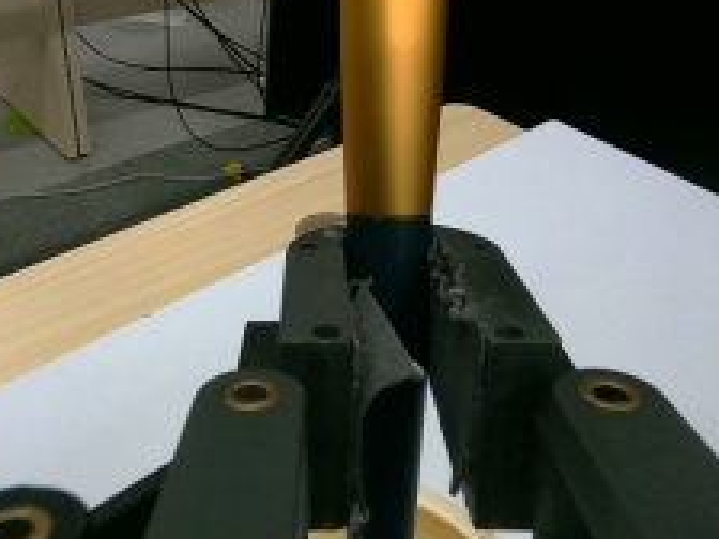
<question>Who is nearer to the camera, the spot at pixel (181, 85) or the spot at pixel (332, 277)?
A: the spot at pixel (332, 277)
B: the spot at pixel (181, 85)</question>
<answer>A: the spot at pixel (332, 277)</answer>
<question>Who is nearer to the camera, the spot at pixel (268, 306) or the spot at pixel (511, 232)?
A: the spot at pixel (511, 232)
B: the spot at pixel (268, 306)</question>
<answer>B: the spot at pixel (268, 306)</answer>
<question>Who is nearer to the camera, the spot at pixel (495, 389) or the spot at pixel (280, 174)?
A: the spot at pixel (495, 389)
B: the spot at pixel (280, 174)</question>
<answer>A: the spot at pixel (495, 389)</answer>
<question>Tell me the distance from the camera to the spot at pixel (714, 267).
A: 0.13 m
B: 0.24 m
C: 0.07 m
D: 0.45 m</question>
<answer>D: 0.45 m</answer>
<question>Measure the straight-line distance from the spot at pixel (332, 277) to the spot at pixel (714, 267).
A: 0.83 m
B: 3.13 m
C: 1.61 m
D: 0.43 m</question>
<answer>D: 0.43 m</answer>
